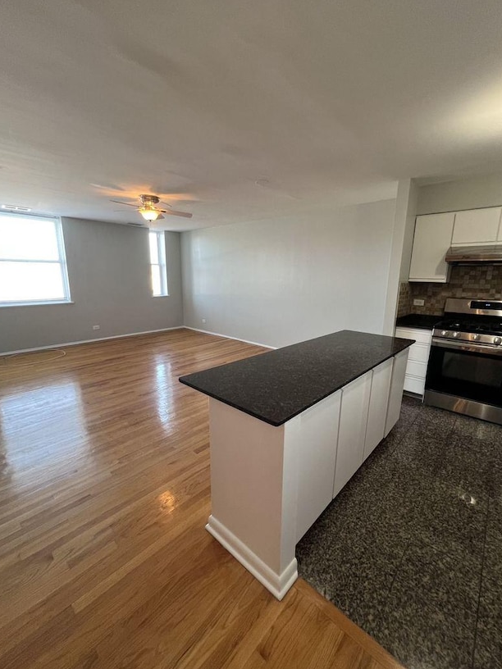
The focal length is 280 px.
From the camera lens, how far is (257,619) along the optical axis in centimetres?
121

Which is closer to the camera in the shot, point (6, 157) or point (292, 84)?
point (292, 84)

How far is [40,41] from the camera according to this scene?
1248 mm

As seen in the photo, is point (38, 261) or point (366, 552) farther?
point (38, 261)

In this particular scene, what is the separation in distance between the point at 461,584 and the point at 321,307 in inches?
154

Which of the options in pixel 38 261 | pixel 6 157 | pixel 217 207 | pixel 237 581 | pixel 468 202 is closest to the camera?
pixel 237 581

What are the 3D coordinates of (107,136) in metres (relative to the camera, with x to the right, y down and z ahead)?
(-1.09, -1.51, 2.12)

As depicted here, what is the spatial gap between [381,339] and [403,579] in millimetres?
1669

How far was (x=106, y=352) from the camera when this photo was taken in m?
5.37

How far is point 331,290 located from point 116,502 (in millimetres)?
4088

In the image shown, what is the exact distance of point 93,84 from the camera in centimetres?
154

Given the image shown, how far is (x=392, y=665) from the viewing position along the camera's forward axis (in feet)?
3.50

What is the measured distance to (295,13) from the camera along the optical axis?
1.09 metres

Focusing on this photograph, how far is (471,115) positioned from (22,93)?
278 cm

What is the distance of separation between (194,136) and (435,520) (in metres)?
3.11

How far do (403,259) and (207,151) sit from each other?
8.01 feet

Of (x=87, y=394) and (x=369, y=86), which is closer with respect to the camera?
(x=369, y=86)

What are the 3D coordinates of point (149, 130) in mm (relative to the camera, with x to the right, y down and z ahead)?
(-740, -1487, 2031)

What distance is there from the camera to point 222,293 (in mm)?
6516

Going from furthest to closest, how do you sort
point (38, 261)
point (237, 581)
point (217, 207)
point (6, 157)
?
point (38, 261) > point (217, 207) > point (6, 157) > point (237, 581)

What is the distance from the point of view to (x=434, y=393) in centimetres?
312

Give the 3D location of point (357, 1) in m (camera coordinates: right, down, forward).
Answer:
(0.40, -1.26, 1.05)

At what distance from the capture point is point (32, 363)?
468cm
